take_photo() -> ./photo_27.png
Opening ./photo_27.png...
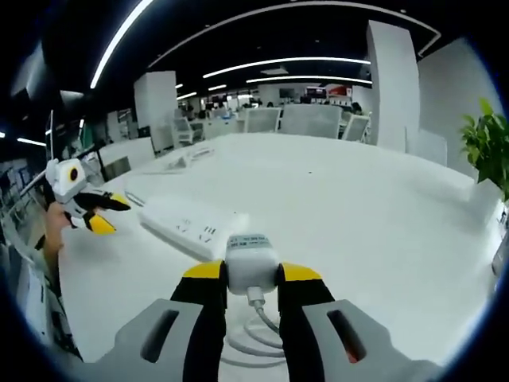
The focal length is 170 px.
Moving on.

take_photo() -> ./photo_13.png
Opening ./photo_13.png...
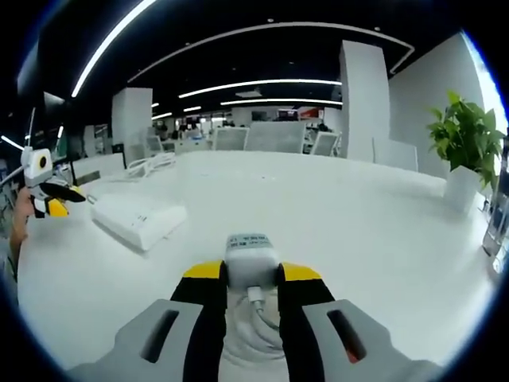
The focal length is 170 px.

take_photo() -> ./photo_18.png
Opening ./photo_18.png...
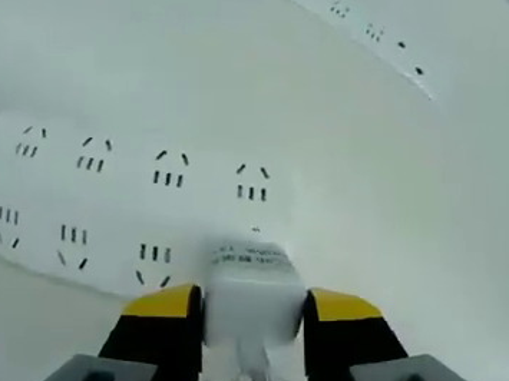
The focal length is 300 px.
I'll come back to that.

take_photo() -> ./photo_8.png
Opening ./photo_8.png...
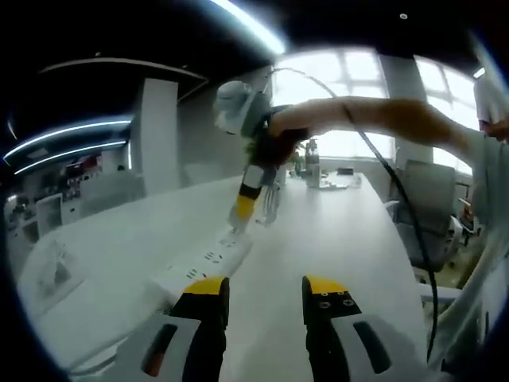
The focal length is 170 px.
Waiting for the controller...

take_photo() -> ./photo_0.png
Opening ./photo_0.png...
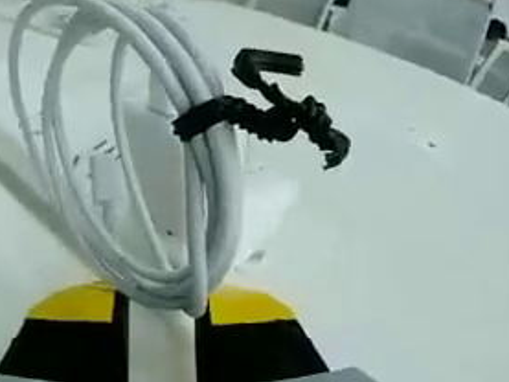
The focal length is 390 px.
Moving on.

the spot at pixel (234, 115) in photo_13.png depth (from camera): 458.8 centimeters
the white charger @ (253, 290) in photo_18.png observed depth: 10.9 centimeters
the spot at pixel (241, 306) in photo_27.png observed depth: 14.2 centimeters
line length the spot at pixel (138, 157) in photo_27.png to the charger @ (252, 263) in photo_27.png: 223.8 centimeters
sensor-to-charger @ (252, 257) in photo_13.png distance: 9.7 centimeters
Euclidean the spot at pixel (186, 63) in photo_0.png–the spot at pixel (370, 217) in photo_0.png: 17.7 centimeters
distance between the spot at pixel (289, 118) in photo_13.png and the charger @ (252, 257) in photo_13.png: 476.1 centimeters
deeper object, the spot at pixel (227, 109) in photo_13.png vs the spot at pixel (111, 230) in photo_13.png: The spot at pixel (227, 109) in photo_13.png
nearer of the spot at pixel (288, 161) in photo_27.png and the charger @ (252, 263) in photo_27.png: The charger @ (252, 263) in photo_27.png
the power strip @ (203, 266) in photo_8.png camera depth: 18.7 centimeters
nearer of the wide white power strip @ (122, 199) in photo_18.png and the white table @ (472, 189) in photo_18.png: The wide white power strip
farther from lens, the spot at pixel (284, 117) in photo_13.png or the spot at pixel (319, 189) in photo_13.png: The spot at pixel (284, 117) in photo_13.png
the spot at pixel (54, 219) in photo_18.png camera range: 15.0 centimeters
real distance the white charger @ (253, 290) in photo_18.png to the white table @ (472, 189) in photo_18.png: 24.5 centimeters
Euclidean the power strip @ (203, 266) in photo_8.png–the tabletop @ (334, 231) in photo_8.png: 23.6 centimeters
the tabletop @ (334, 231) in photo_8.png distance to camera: 29.5 centimeters
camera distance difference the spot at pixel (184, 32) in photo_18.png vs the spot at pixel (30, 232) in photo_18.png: 6.1 centimeters
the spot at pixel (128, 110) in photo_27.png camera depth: 356.6 centimeters
